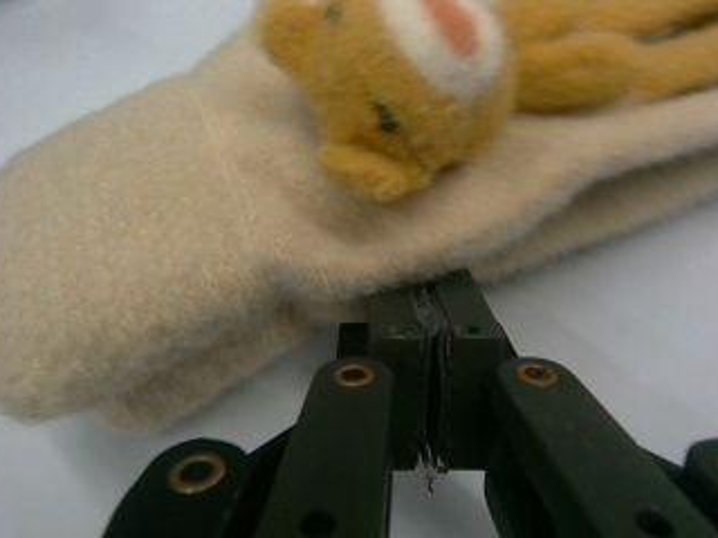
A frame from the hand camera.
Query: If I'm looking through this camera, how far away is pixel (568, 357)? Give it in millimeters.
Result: About 111 millimeters from the camera.
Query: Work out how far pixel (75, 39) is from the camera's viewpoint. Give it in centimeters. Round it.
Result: It's 20 centimeters away.
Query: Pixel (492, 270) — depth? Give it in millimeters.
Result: It's about 102 millimeters away.
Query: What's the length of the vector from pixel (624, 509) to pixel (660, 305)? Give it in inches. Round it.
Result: I get 3 inches.
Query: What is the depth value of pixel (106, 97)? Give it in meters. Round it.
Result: Roughly 0.18 meters.
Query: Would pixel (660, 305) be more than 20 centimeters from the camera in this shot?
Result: No.
